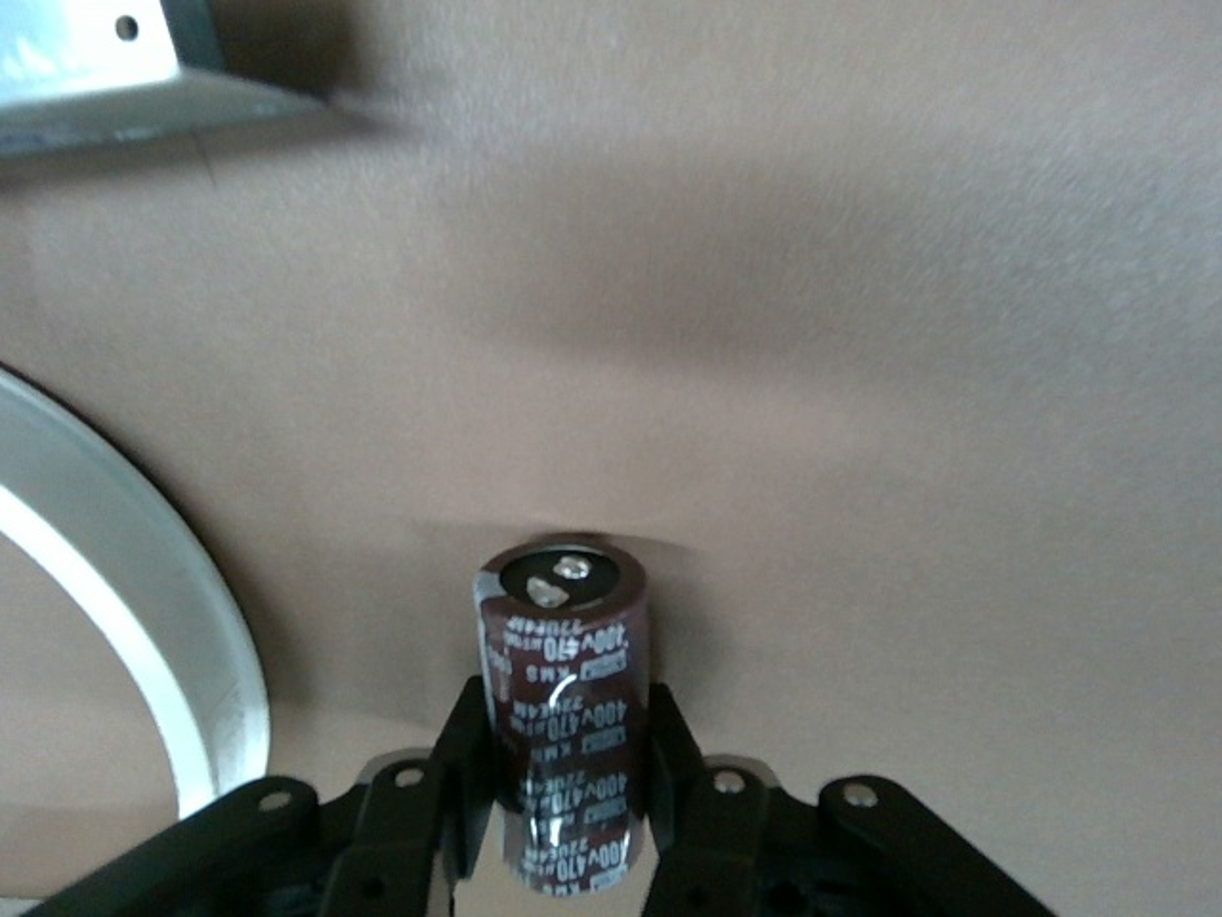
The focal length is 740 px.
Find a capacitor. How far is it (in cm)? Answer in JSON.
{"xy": [558, 660], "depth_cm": 11.7}
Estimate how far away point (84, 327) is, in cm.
13.6
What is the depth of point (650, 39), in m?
0.113
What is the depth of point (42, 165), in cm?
12.5
